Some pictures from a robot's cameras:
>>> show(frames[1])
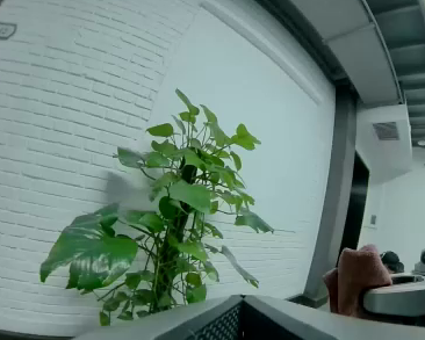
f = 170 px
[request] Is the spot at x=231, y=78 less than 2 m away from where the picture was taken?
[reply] yes
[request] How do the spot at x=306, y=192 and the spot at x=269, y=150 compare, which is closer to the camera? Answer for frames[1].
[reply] Closer: the spot at x=269, y=150
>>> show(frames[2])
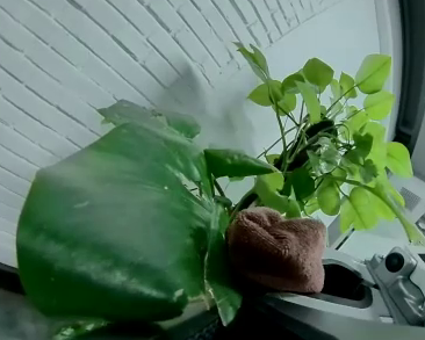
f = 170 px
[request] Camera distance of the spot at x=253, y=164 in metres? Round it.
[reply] Close to 0.2 m.
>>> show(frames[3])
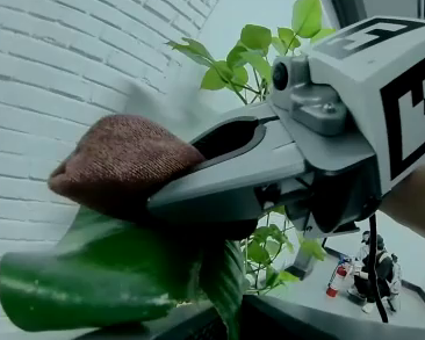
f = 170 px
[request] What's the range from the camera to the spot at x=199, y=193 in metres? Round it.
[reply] About 0.1 m.
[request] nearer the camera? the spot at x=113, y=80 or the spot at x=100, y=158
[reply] The spot at x=100, y=158 is in front.
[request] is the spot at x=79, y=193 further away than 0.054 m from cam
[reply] yes
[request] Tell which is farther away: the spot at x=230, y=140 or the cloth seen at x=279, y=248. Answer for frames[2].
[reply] That's the spot at x=230, y=140.
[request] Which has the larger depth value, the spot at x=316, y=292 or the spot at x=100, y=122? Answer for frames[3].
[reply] The spot at x=316, y=292 is farther.
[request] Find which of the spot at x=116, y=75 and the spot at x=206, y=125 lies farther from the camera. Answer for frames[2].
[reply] That would be the spot at x=206, y=125.
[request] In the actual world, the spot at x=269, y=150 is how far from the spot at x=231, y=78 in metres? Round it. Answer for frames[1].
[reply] 0.7 m
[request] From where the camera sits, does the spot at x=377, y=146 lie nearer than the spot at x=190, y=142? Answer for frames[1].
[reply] no
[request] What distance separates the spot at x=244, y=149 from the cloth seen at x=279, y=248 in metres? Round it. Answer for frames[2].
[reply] approx 0.8 m
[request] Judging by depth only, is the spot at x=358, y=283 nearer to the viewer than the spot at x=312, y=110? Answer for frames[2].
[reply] yes
